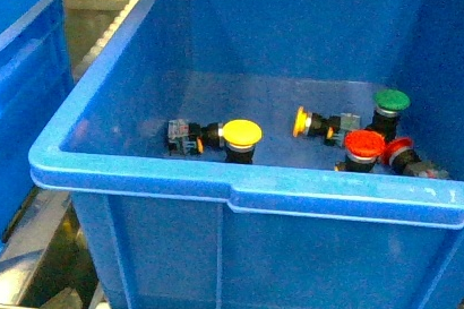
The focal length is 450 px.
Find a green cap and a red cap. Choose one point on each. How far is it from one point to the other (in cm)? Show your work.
Green cap: at (388, 99), depth: about 54.5 cm
Red cap: at (366, 144), depth: about 48.2 cm
Offset in the image plane: about 8.0 cm
Depth offset = 54.5 - 48.2 = 6.3 cm
Distance = sqrt(offset in the image plane^2 + depth offset^2) = sqrt(8.0^2 + 6.3^2) = 10.2 cm
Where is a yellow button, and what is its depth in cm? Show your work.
Position in the image: (242, 132)
Edge pixels: (223, 133), (261, 133)
Size in the image = 261 - 223 = 38 px
Actual size: about 3.9 cm
Distance = focal length * actual size / size in the image = 450 * 3.9 / 38 = 46.2 cm
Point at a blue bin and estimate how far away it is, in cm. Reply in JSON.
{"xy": [288, 245], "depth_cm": 27.3}
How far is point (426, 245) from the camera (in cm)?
26.1
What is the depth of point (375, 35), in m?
0.64
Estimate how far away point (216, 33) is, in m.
0.66
